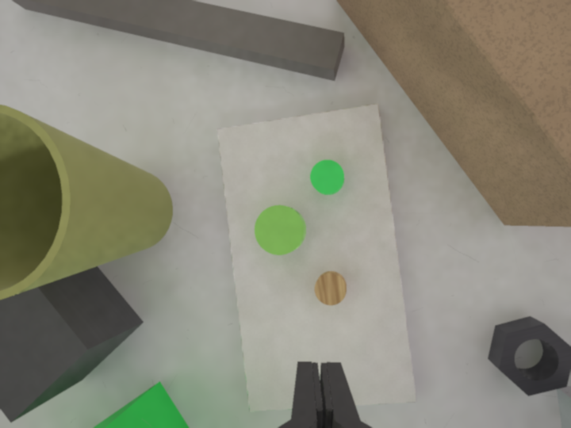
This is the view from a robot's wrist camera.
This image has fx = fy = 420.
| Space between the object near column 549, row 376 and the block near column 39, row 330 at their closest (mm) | 198 |
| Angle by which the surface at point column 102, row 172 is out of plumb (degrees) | 6 |
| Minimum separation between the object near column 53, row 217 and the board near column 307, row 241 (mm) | 34 |
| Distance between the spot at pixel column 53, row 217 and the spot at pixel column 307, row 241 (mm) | 137 |
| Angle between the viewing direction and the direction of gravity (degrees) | 9 |
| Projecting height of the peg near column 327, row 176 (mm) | 13 |
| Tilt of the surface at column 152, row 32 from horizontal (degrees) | 89 |
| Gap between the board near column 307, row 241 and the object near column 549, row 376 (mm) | 40 |
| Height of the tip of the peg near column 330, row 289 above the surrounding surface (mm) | 11 |
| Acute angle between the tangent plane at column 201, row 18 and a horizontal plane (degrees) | 0 |
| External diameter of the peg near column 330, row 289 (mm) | 17 |
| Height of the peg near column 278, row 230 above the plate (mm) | 13 |
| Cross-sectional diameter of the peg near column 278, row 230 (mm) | 27 |
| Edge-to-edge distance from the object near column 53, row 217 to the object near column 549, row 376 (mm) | 190 |
